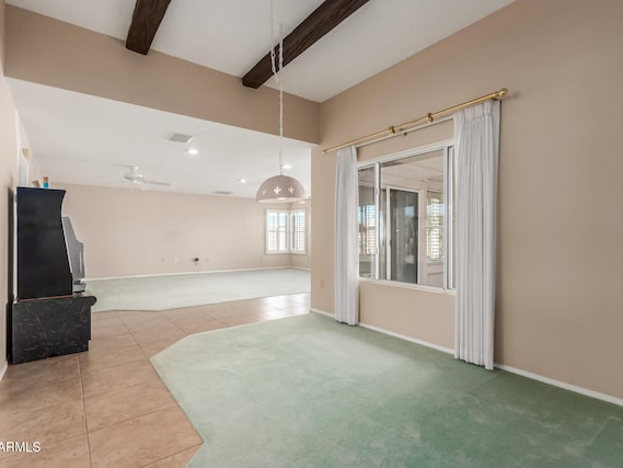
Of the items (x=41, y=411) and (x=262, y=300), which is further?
(x=262, y=300)

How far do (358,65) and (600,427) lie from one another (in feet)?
12.8

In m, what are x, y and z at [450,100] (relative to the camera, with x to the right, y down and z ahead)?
(1.40, -1.34, 3.24)

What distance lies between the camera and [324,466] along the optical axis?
5.55 feet

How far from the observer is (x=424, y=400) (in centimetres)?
236

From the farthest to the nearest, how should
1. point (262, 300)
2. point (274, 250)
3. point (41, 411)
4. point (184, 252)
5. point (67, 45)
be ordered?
point (274, 250)
point (184, 252)
point (262, 300)
point (67, 45)
point (41, 411)

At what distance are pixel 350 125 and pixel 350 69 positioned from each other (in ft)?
2.32

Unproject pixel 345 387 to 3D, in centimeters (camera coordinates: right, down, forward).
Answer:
(27, 123, 258)

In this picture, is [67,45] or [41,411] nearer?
[41,411]

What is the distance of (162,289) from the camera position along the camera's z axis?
7.36 m

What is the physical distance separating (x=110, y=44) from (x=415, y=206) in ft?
12.3

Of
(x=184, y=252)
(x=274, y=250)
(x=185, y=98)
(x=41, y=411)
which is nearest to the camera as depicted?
(x=41, y=411)

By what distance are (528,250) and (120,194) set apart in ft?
32.8

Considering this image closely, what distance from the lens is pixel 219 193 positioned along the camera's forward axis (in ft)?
34.9

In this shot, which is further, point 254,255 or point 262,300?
point 254,255

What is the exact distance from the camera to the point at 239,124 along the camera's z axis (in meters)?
4.09

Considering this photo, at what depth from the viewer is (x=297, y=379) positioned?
274 cm

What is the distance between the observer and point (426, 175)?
3.77 metres

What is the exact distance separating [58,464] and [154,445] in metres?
0.46

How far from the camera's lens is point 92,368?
9.85 ft

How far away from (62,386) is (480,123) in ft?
13.9

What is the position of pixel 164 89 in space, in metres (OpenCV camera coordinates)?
(-1.61, -1.59, 3.56)

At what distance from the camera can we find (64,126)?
4259 mm
